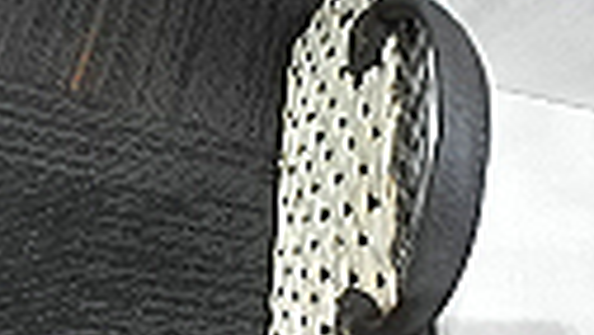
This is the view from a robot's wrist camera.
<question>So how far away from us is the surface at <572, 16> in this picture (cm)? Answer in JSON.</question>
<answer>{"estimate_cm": 26.7}</answer>
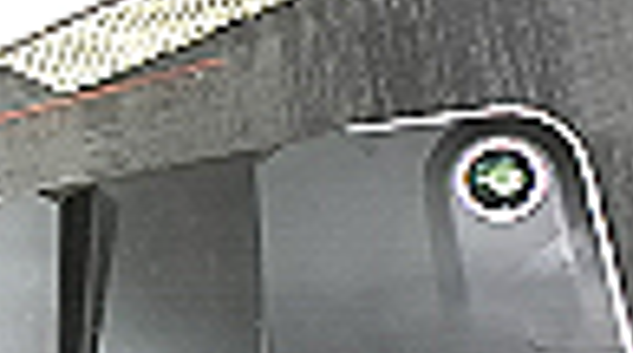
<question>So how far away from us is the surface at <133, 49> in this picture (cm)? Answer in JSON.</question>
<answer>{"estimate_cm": 73.7}</answer>
